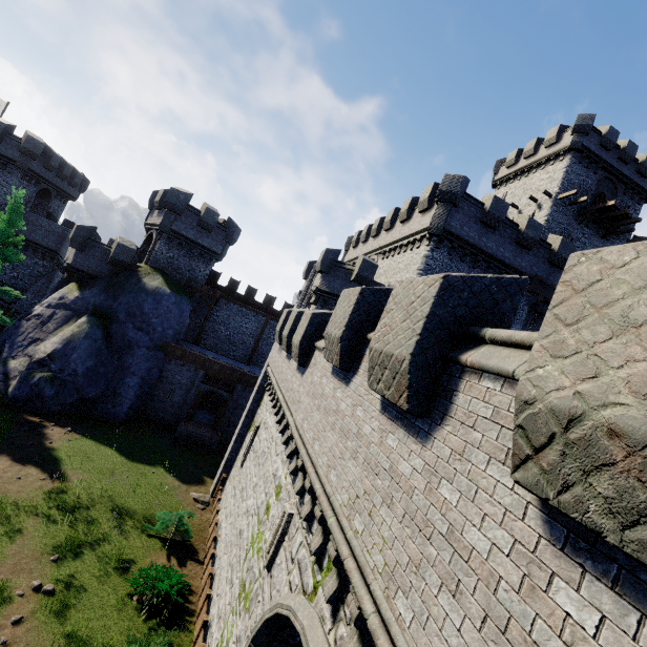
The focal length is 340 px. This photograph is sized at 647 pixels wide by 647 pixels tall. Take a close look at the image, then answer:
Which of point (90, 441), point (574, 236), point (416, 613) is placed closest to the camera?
point (416, 613)

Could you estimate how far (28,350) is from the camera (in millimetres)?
21845

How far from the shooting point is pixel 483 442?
129 inches

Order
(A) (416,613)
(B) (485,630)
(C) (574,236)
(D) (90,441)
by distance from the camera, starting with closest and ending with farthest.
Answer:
(B) (485,630) → (A) (416,613) → (D) (90,441) → (C) (574,236)

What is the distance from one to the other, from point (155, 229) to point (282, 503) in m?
27.2

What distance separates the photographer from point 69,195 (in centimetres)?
4028

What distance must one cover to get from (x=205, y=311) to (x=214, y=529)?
21.2 meters

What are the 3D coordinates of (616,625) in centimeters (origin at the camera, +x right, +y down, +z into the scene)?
(166, 171, 194)

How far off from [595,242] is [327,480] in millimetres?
37761

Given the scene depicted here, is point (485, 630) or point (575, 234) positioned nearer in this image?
point (485, 630)

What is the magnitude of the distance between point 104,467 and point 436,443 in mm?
19713

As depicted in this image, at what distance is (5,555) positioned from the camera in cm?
1140

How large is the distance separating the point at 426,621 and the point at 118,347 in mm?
25852

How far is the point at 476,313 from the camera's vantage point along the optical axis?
4.34 meters

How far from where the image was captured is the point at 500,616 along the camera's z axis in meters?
2.52

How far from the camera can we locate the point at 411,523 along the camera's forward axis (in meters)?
3.74

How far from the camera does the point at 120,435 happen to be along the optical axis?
2142 cm

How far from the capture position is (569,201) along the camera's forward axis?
30.8 m

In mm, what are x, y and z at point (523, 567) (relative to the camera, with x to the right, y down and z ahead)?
(1474, 1797, 2507)

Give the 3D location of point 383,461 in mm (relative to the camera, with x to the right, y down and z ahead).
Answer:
(838, 1912, 4697)

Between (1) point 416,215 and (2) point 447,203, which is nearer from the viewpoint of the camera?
(2) point 447,203

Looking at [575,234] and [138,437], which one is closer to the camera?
[138,437]

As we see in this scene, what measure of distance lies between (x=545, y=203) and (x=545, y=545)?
1450 inches
